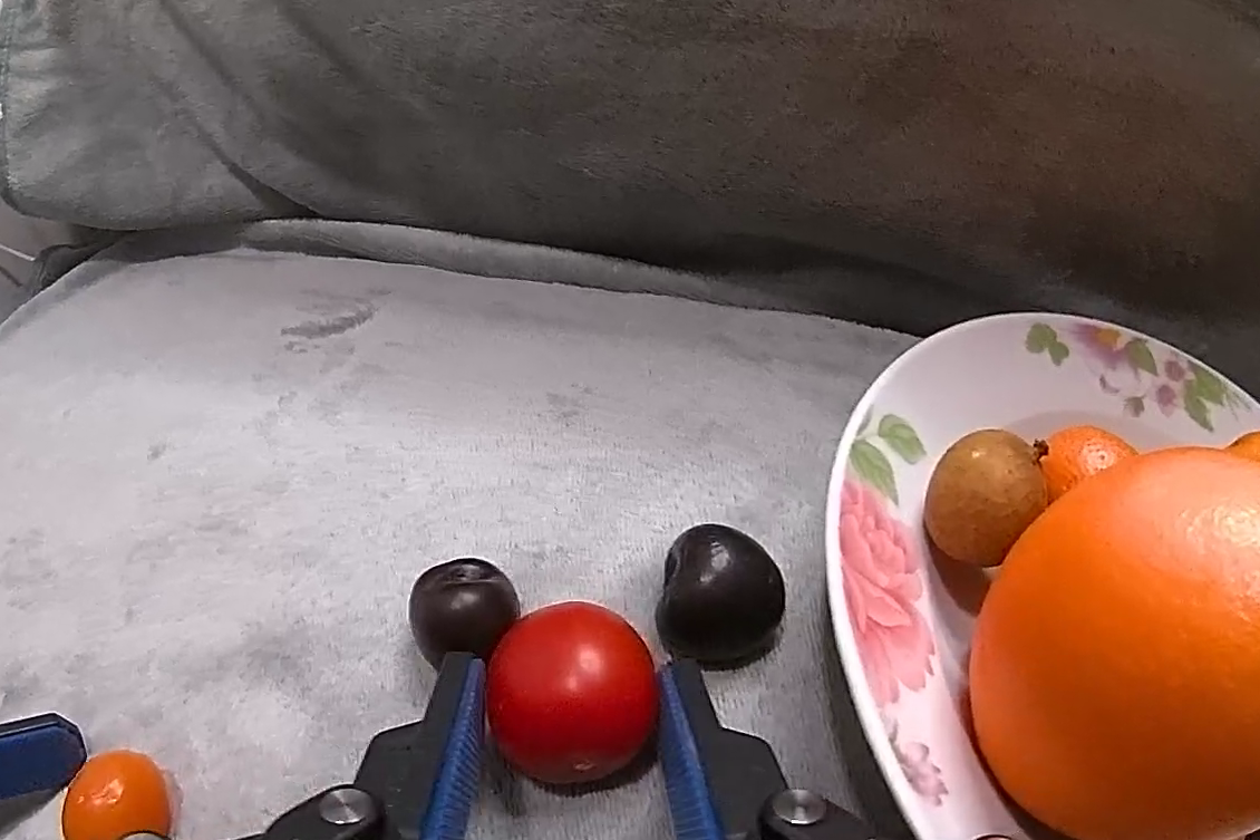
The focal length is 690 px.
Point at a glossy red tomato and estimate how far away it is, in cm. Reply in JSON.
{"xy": [572, 676], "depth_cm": 11.0}
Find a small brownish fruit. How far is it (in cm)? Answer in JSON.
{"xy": [988, 485], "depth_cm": 11.2}
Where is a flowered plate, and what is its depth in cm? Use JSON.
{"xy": [913, 621], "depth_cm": 11.4}
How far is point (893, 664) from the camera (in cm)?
10.3
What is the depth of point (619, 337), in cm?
20.6
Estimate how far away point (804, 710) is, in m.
0.13
